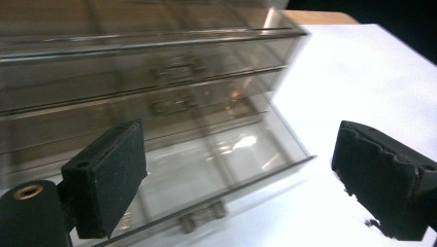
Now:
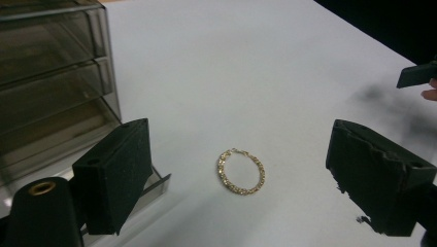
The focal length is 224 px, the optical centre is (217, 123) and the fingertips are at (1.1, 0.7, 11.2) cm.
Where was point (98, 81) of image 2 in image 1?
[268, 82]
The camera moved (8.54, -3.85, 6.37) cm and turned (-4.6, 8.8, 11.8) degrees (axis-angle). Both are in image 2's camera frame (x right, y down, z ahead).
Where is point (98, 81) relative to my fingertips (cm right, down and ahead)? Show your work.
In image 1: (268, 82)
Lens distortion: small
Corrected for the turn = (268, 82) rotated by (4.6, -8.8, -11.8) degrees = (222, 58)
Parallax in x = 222 - 98 = 124 px
Pixels from centre = 222 - 217 = 5 px
Depth = (focal length * move right - pixels from centre * move ahead) / parallax = (224 * 8.54 - 5 * 6.37) / 124 = (1912.96 - 31.85) / 124 = 1881.11 / 124 = 15.2 cm
Right of the camera = (x - centre x) * depth / focal length = (98 - 217) * 15.2 / 224 = -8.1 cm
Down from the camera = (y - centre y) * depth / focal length = (81 - 123) * 15.2 / 224 = -2.9 cm
From the fingertips = (right, down, depth) - fingertips = (-8.1, -2.9, 15.2) - (1.1, 0.7, 11.2) = (-9.2, -3.6, 4.0) cm
Would closing now pinch that exact spot? no
